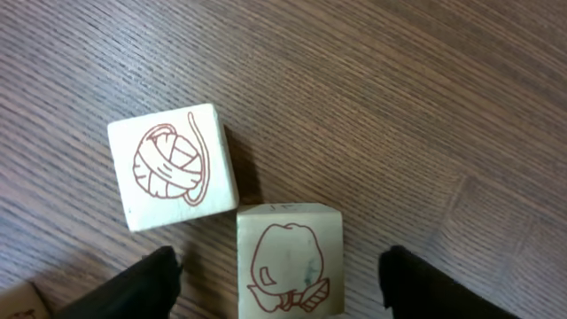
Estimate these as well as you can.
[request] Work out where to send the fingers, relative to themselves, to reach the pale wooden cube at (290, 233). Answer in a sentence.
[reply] Move the gripper 0.003 meters right, 0.019 meters up and 0.008 meters back.
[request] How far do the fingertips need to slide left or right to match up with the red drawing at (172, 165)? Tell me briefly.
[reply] 0.029 meters left, roughly.
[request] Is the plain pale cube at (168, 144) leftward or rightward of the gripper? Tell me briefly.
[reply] The plain pale cube at (168, 144)? left.
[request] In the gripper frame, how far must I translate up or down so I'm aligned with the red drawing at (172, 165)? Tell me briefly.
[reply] Looks like 0.037 meters up.
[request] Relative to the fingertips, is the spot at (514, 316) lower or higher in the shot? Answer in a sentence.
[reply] In the shot, the spot at (514, 316) appears lower than the fingertips.
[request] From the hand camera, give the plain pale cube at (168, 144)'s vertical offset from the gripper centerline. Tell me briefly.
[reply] 0.042 meters up in the tool frame.
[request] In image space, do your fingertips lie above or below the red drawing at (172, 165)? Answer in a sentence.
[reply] The fingertips appear below the red drawing at (172, 165) in the photo.
